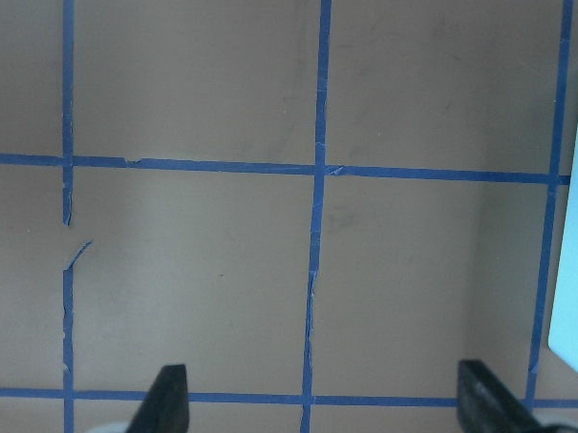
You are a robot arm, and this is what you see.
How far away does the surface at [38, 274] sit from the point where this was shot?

442 mm

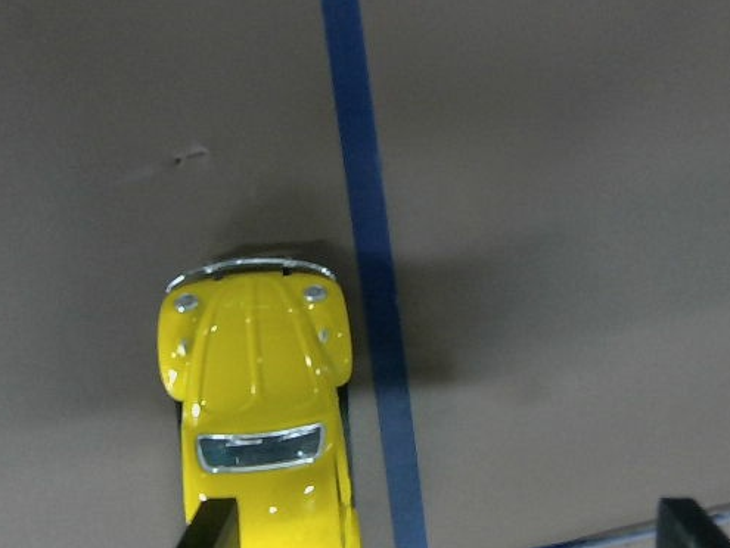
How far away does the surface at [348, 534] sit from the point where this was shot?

175 mm

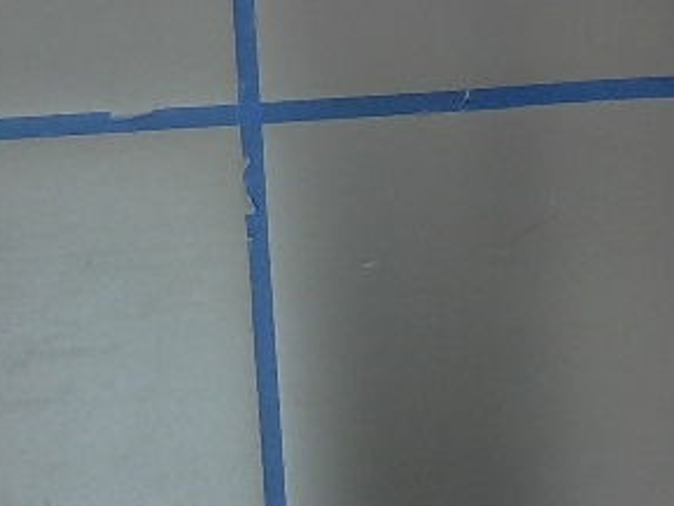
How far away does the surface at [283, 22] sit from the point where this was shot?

499 mm

